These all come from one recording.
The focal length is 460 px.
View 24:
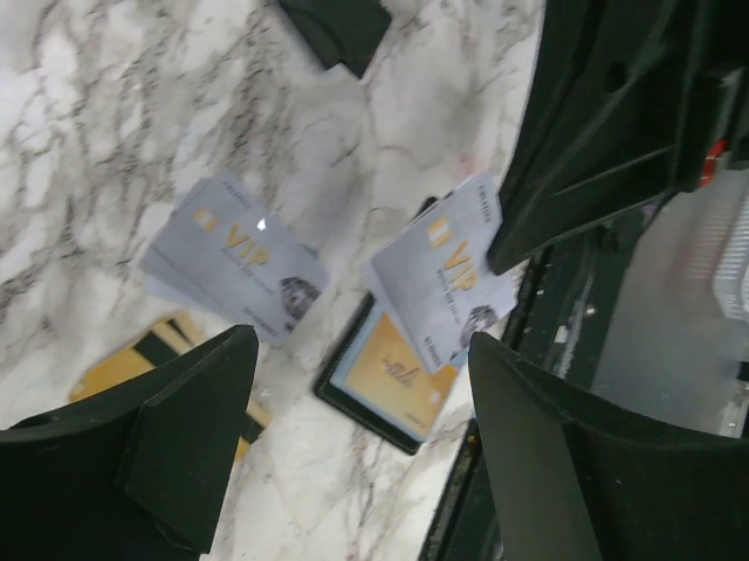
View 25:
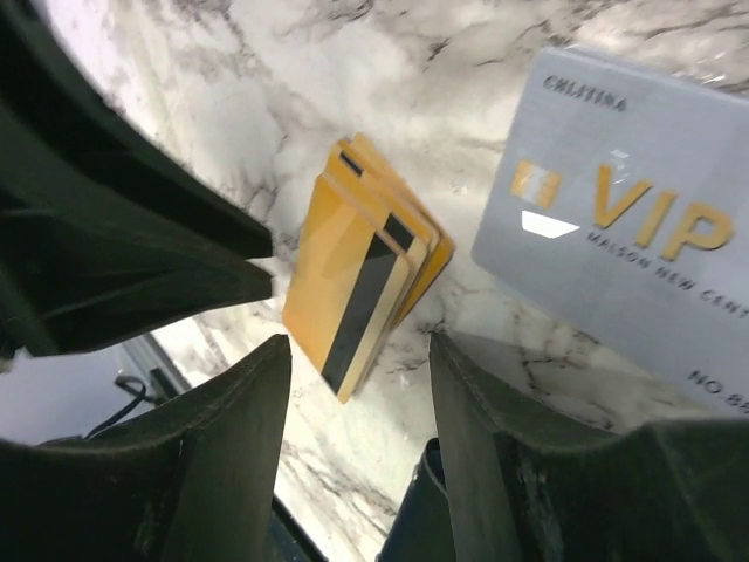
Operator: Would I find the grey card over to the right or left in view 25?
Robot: right
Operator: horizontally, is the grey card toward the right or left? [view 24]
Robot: left
